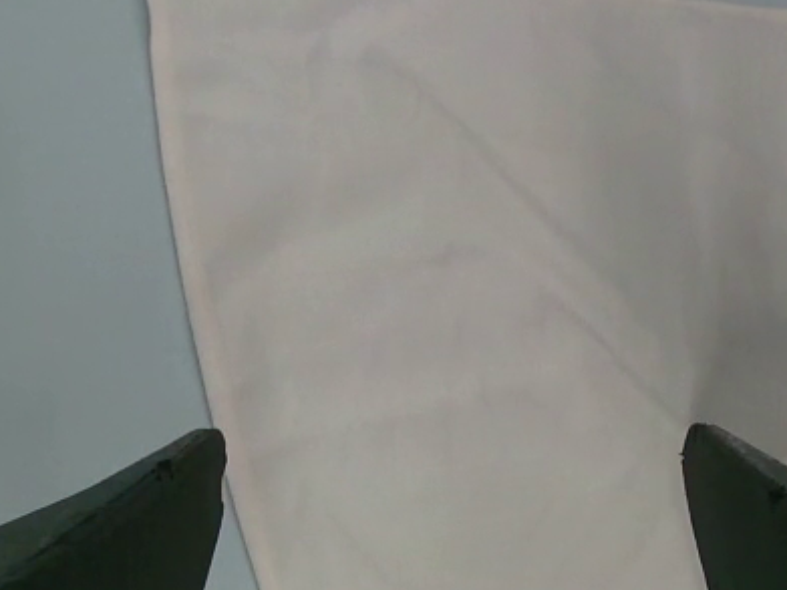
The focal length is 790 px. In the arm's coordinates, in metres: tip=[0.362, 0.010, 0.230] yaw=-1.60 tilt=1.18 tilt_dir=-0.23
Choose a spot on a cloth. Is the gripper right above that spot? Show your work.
Cloth: pixel (510, 230)
Where the gripper would land: (236, 508)
Error right in the image ≈ 0.139 m
Error up in the image ≈ 0.154 m
Image right, in the arm's axes = (cos(yaw), sin(yaw)) = (cos(-1.60), sin(-1.60)) = (-0.029, -1.000)
Image up, in the arm's axes = (-sin(yaw), cos(yaw)) = (1.000, -0.029)
Move = error right × image right + error up × image up = 0.139 × (-0.029, -1.000) + 0.154 × (1.000, -0.029) = (0.150, -0.143) m
Target = tip + move = (0.362, 0.010) + (0.150, -0.143) = (0.512, -0.133) m
Distance to move = √(0.150² + (-0.143)²) = 0.207 m
Lined up (within 0.02 m)? 0.207 ≥ 0.02, so no
